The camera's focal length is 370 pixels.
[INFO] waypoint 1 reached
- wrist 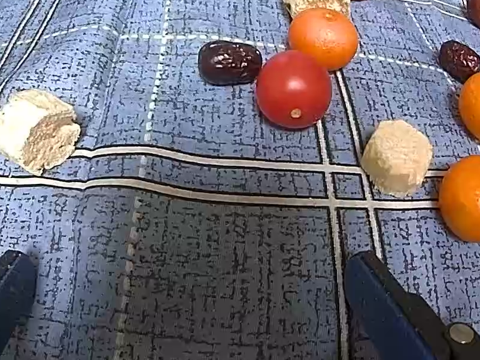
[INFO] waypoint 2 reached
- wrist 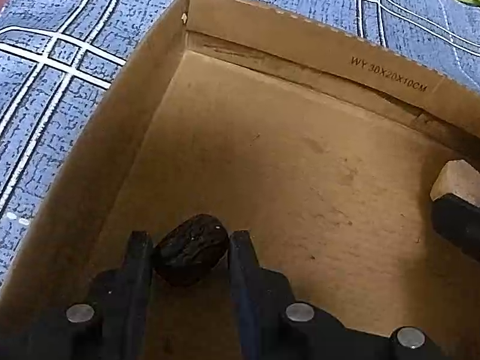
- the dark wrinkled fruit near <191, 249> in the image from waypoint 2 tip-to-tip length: 1.1 in
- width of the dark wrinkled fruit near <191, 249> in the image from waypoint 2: 0.8 in
